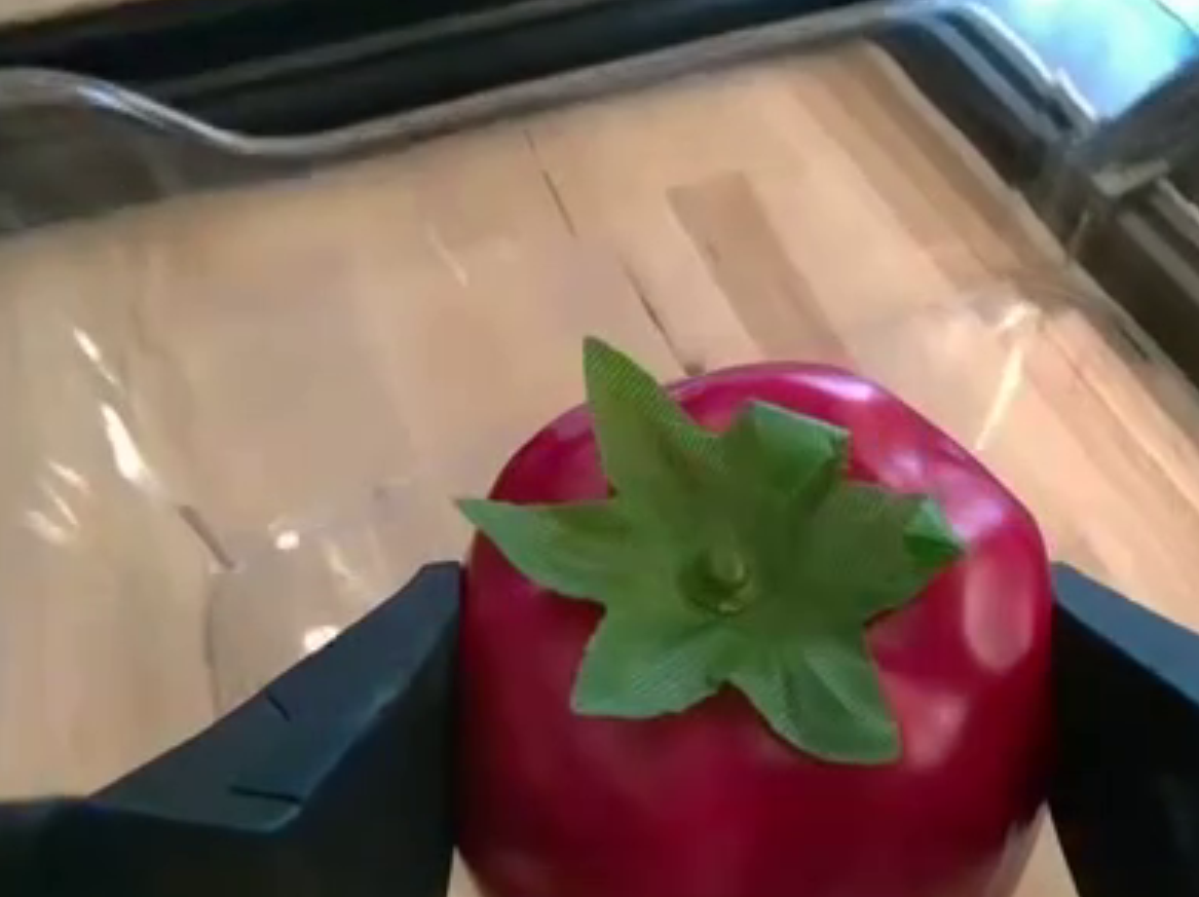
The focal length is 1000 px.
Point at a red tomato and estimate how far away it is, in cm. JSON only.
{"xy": [695, 858], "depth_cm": 7.6}
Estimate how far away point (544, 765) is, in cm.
8.0
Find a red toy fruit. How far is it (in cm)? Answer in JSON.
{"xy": [756, 716], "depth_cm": 7.7}
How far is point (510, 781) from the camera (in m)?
0.08
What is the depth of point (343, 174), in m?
0.29
